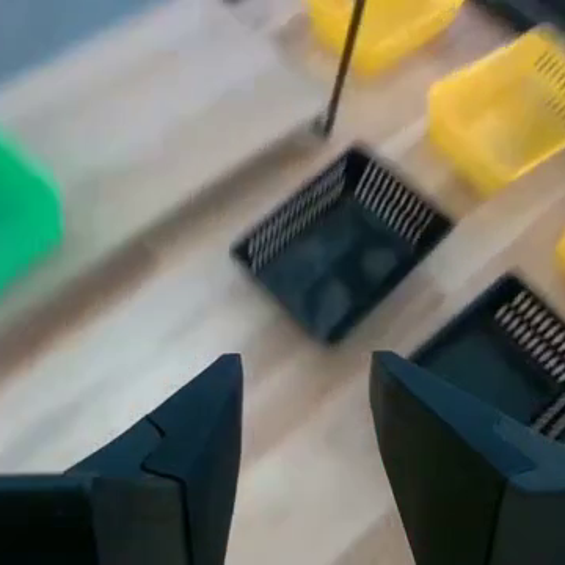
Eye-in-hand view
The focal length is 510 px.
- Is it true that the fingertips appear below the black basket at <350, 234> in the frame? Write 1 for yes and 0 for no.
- 1
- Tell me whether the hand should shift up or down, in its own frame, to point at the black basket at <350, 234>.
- down
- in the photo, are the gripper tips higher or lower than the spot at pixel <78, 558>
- higher
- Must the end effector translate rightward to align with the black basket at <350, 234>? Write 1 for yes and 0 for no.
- 1
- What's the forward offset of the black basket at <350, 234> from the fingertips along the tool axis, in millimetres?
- approx. 358 millimetres
